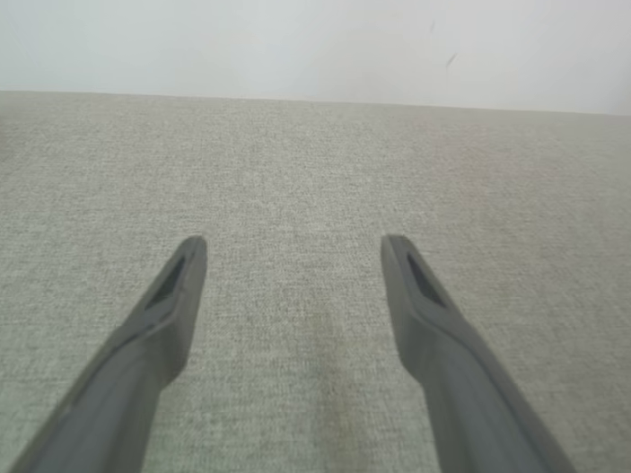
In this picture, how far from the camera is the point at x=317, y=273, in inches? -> 7 in
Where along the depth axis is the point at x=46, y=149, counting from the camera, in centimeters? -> 24 cm
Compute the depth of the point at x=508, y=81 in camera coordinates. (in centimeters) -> 55 cm
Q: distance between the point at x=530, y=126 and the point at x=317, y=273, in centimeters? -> 26 cm
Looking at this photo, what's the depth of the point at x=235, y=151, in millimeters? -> 254 mm
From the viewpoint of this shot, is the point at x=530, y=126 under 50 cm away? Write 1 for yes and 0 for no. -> 1
